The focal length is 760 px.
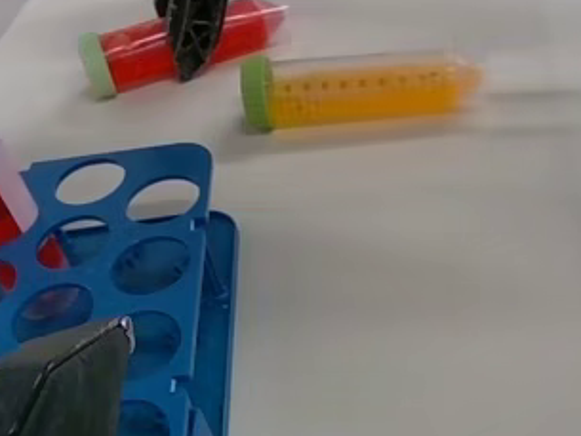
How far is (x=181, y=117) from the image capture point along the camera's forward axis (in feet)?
1.31

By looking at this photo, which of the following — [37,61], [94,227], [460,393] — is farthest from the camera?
[37,61]

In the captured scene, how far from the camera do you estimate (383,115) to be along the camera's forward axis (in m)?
0.37

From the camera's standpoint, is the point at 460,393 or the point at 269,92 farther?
the point at 269,92

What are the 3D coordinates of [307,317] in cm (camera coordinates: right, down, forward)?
(0.7, 3.8, 28.6)

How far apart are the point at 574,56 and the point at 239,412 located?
0.843 ft

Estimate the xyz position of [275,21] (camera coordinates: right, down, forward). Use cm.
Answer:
(-0.8, -10.8, 43.4)

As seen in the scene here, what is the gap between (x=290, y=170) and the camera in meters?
0.35

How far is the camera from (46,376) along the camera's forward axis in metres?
0.07

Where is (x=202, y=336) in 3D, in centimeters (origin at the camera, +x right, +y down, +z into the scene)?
(-3.2, 4.4, 27.4)

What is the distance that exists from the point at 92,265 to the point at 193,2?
18.8cm

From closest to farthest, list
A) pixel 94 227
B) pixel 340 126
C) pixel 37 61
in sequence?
pixel 94 227, pixel 340 126, pixel 37 61

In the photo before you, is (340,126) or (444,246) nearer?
(444,246)

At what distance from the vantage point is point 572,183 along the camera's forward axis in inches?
12.48

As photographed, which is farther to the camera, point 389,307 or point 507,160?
point 507,160

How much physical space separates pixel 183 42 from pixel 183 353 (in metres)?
0.24

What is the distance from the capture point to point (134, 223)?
284 millimetres

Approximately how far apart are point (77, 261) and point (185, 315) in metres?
0.06

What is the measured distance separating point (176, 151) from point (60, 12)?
0.865 feet

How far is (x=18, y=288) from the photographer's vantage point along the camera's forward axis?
26.5cm

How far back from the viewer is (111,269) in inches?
10.44

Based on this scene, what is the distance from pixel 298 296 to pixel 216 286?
34 millimetres

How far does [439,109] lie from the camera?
0.37 meters
